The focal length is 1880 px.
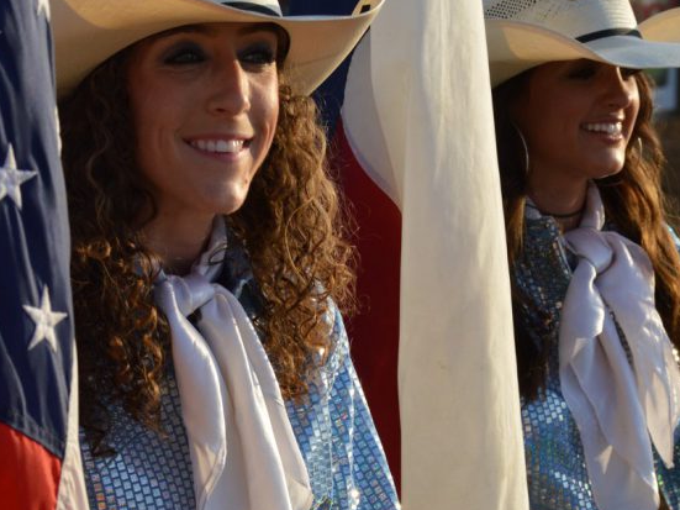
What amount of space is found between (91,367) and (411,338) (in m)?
0.67

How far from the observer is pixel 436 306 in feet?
9.86

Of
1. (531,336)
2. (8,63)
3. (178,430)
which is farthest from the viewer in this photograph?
(531,336)

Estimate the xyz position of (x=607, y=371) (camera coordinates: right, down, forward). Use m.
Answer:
(0.50, 0.22, 3.55)

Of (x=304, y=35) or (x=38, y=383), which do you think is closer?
(x=38, y=383)

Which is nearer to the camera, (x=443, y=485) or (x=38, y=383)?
(x=38, y=383)

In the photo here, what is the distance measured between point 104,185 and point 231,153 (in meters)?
0.19

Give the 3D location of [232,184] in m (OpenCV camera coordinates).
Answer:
(-0.15, -0.10, 2.65)

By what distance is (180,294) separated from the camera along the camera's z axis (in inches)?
103

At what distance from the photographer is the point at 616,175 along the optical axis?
149 inches

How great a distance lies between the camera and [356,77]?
348 centimetres

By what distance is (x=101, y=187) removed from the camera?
264 centimetres

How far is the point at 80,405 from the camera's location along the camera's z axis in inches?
98.3

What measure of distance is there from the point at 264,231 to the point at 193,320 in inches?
9.0

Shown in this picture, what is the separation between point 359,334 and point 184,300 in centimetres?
93

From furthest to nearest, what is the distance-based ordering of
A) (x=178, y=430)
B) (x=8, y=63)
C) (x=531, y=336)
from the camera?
1. (x=531, y=336)
2. (x=178, y=430)
3. (x=8, y=63)

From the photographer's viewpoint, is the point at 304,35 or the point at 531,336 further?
the point at 531,336

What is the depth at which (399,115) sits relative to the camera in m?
3.10

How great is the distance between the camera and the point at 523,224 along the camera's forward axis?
11.8 feet

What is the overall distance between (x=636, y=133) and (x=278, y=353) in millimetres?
1397

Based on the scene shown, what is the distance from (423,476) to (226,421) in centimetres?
54

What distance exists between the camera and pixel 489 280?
305cm

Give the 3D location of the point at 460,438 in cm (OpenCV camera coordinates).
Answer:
(19, 29, 301)
